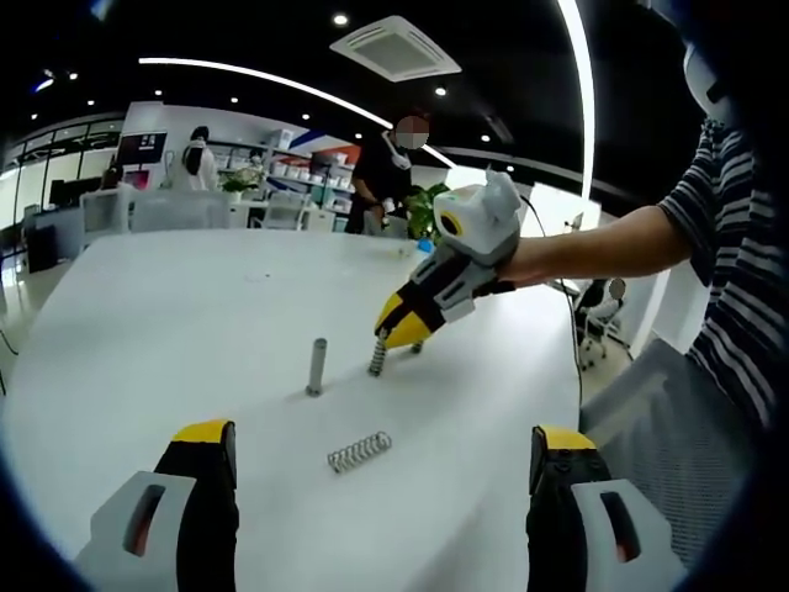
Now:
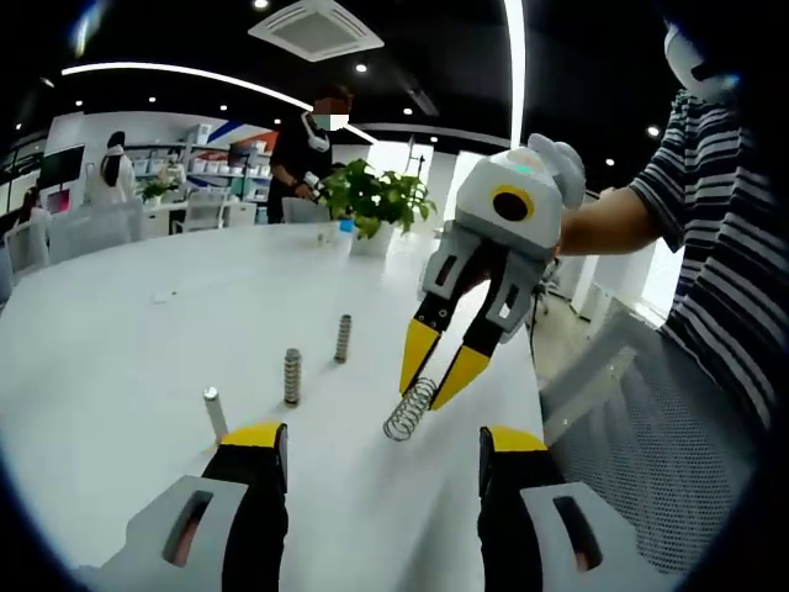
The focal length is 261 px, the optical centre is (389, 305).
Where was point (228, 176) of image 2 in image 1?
[308, 184]
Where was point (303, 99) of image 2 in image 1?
[384, 117]
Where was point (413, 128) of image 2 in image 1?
[491, 156]
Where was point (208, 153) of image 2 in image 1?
[290, 158]
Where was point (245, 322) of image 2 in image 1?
[335, 311]
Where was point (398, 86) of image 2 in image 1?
[476, 112]
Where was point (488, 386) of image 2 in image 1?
[537, 395]
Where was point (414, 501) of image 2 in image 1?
[463, 465]
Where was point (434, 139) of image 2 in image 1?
[511, 169]
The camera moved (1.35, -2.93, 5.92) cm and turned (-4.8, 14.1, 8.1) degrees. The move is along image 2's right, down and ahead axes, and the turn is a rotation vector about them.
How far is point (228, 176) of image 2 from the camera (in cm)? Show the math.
Match in image 1: (308, 184)
Lens distortion: too large to triangulate
Depth ≈ 364.2 cm
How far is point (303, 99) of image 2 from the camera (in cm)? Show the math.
Match in image 1: (384, 117)
Lens distortion: too large to triangulate
Depth ≈ 346.9 cm
